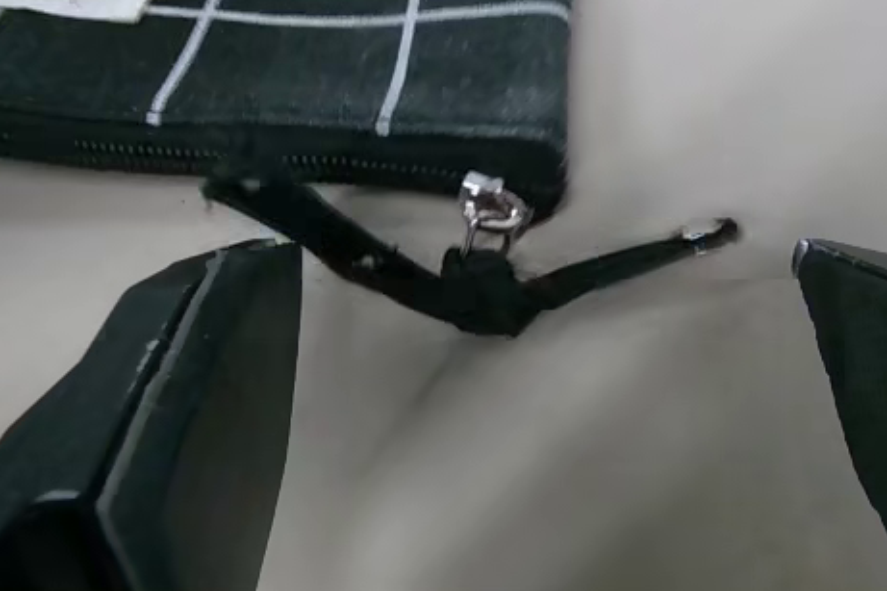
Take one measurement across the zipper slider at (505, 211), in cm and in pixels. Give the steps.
Physical span ≈ 1.1 cm
Opposite edges: (461, 210), (531, 213)
Apparent span = √((531 − 461)² + (213 − 210)²) = 70 px
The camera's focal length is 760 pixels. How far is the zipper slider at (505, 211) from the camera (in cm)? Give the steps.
Distance = focal length × physical span ÷ apparent span = 760 × 1.1 ÷ 70 = 11.9 cm
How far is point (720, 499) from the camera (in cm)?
10.2
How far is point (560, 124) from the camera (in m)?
0.125
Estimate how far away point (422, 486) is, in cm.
10.9
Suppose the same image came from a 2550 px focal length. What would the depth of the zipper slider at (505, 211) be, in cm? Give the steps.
Distance = focal length × physical span ÷ apparent span = 2550 × 1.1 ÷ 70 = 40.1 cm
